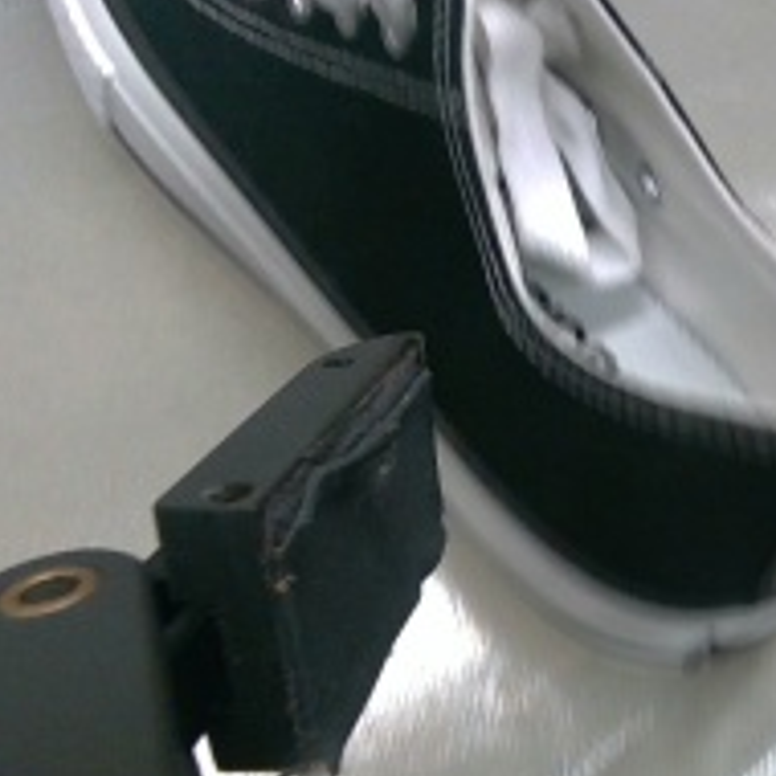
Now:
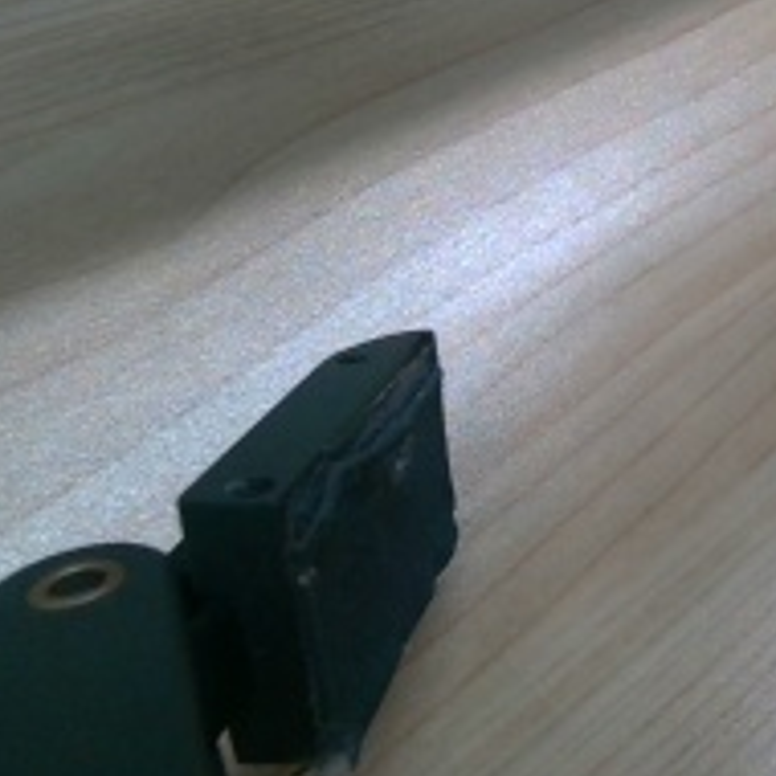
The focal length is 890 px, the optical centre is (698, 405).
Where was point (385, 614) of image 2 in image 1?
on the gripper
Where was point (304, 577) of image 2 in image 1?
on the gripper
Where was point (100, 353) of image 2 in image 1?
out of view
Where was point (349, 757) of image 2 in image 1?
on the gripper
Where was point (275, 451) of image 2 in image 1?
on the gripper
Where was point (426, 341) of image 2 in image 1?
on the gripper
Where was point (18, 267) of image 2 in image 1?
out of view
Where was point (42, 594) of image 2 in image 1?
on the gripper
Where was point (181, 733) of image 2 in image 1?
on the gripper
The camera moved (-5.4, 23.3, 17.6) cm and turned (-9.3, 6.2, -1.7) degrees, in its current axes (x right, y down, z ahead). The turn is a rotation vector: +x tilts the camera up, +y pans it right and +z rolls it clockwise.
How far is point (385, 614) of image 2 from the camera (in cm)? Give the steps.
Same point in image 1: it moves with the camera, so can't triangulate
Depth ≈ 8.2 cm
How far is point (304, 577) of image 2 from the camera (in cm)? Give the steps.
Same point in image 1: it moves with the camera, so can't triangulate
Depth ≈ 6.7 cm
